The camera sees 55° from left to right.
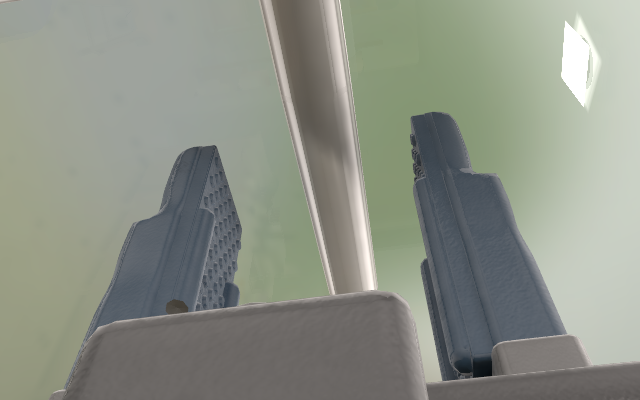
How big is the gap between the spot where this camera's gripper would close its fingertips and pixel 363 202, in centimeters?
1.4

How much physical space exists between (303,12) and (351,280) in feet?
0.26

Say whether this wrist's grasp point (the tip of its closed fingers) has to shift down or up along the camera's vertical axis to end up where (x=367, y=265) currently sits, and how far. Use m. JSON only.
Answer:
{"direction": "down", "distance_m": 0.025}

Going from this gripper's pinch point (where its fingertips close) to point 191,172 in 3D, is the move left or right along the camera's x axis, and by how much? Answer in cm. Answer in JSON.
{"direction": "left", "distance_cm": 3.0}

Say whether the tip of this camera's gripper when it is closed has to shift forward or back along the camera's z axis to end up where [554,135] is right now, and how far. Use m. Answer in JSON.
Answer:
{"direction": "forward", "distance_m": 0.146}

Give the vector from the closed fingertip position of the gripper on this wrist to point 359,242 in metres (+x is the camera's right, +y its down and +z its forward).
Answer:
(0.011, 0.018, 0.008)

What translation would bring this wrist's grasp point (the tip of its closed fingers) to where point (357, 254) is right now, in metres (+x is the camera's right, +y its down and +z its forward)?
(0.010, 0.021, 0.010)

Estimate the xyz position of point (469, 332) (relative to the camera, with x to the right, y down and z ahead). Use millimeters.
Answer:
(22, 20, 91)

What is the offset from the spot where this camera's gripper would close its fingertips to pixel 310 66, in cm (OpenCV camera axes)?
(-0.2, -2.3, -2.6)

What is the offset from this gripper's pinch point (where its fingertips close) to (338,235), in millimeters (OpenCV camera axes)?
(5, 16, 4)

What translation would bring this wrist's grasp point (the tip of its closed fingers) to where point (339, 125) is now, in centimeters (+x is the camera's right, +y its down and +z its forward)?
(0.4, -1.1, -1.6)

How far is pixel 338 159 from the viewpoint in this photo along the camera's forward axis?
148 millimetres

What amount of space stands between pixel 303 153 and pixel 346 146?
1.1 centimetres

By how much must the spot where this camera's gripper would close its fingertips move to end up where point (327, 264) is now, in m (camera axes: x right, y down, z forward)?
(0.002, 0.025, 0.014)

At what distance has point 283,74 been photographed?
0.447 ft

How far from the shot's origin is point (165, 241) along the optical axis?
12.1 cm

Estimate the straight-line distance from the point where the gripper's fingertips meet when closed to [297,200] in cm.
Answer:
17.2

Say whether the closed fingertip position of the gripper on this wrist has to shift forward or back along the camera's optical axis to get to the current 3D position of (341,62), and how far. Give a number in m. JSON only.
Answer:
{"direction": "back", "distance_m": 0.022}

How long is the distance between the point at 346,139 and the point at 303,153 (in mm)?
11

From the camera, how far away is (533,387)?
70 mm
